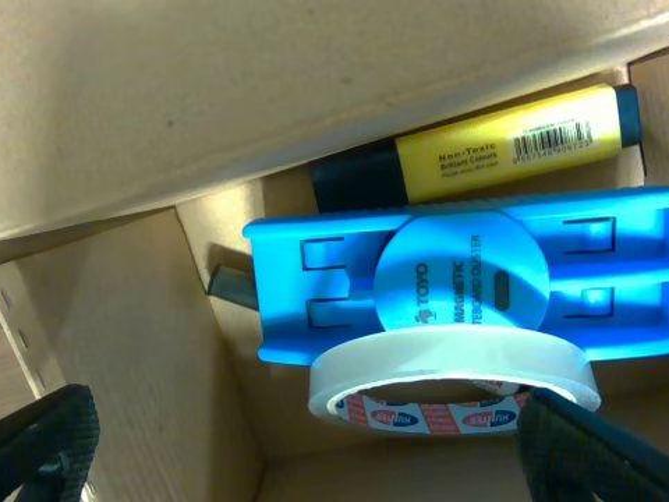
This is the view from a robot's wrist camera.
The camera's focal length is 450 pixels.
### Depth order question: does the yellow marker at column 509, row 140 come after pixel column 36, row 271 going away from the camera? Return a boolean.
true

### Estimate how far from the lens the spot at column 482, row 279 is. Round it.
~14 centimetres

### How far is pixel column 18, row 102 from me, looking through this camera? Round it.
~9 centimetres

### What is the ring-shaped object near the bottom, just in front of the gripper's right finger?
A roll of tape

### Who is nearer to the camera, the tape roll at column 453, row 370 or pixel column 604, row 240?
the tape roll at column 453, row 370

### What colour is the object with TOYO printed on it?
Bright blue

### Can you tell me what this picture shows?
A gripper reaches into a cardboard box holding a yellow highlighter, a blue magnetic whiteboard duster and a roll of clear tape.

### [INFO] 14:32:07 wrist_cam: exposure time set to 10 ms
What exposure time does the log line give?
10 ms

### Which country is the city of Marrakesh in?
Morocco

